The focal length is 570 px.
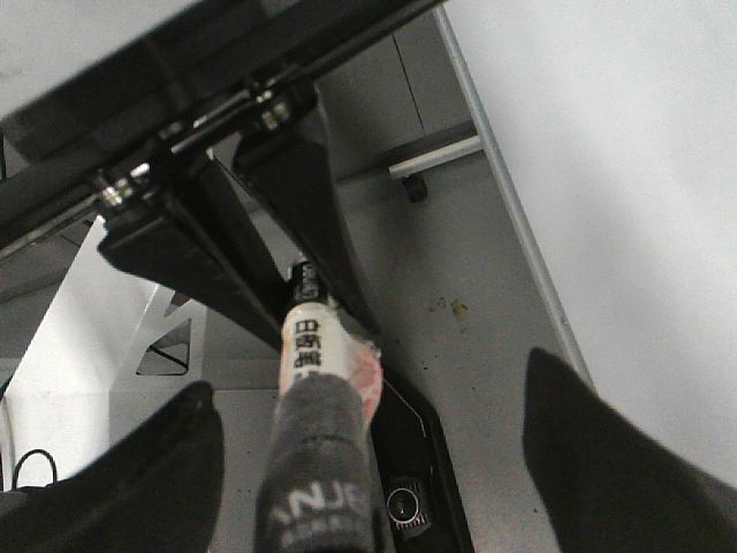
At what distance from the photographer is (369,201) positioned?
1335 millimetres

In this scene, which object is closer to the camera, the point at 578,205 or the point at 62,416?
the point at 578,205

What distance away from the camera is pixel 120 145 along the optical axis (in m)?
0.122

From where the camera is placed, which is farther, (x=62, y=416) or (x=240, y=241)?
(x=62, y=416)

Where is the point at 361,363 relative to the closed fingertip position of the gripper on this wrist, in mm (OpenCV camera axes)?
(-4, -7, 26)

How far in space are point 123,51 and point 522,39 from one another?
42.3 cm

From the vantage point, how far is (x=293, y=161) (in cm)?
13.5

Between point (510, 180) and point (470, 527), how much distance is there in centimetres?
72.9

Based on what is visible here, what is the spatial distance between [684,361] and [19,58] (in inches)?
13.65

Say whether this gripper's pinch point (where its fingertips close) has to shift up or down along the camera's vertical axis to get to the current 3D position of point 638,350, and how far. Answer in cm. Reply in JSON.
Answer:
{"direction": "down", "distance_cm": 2.3}

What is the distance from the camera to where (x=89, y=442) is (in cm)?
51.2

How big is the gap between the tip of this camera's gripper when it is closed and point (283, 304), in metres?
0.061

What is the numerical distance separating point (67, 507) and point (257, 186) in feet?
0.268

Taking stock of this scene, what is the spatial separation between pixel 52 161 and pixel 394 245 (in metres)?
1.162

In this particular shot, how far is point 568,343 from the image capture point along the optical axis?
0.423 metres

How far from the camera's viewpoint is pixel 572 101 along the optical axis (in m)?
0.410

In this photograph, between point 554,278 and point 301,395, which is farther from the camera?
point 554,278

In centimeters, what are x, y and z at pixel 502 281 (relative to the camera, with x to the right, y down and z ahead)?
(28.3, 3.8, 116.5)

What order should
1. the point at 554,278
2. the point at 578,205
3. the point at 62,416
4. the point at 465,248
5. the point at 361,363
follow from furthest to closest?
the point at 465,248
the point at 62,416
the point at 554,278
the point at 578,205
the point at 361,363

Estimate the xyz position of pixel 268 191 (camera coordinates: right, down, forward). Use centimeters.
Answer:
(-2.3, -1.7, 13.8)

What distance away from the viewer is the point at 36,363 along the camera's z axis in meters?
0.547

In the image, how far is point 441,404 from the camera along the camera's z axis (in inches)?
43.12

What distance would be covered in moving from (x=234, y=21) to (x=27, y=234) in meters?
0.073

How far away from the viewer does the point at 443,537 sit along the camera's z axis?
886mm

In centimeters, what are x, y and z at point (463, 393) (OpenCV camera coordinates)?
(19.0, 25.0, 109.2)

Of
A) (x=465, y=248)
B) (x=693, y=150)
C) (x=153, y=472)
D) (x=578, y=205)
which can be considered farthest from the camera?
(x=465, y=248)

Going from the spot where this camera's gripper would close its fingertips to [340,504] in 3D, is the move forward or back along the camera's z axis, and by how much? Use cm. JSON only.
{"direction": "back", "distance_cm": 2.7}
